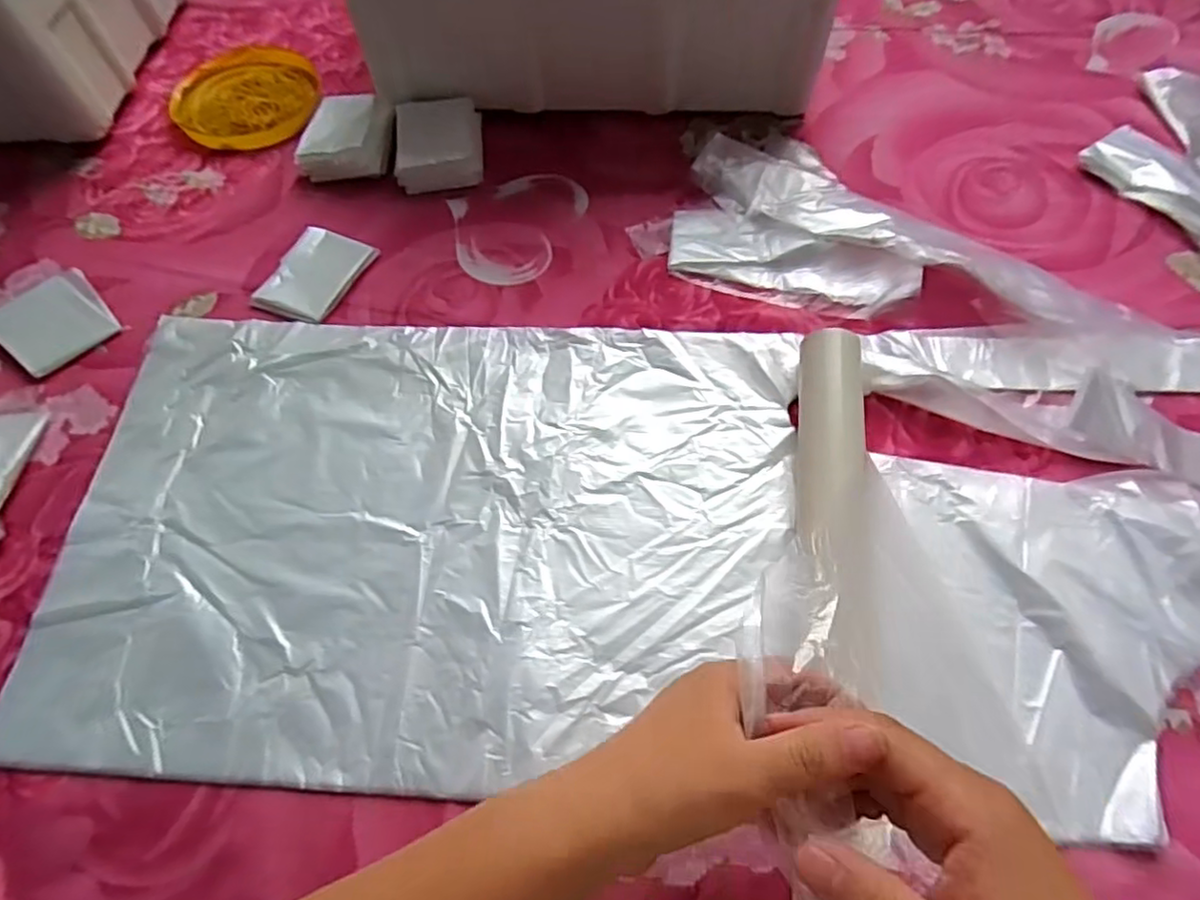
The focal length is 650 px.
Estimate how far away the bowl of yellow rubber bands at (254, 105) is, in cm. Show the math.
Edges: (169, 98), (321, 98)
Physical size: about 14.6 cm
Size in the image = 321 - 169 = 152 px
Distance = focal length * physical size / size in the image = 650 * 14.6 / 152 = 62.4 cm
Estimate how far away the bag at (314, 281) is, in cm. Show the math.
Edges: (251, 304), (378, 251)
Physical size: about 10.9 cm
Size in the image = sqrt((378 - 251)^2 + (304 - 251)^2) = 138 px
Distance = focal length * physical size / size in the image = 650 * 10.9 / 138 = 51.3 cm
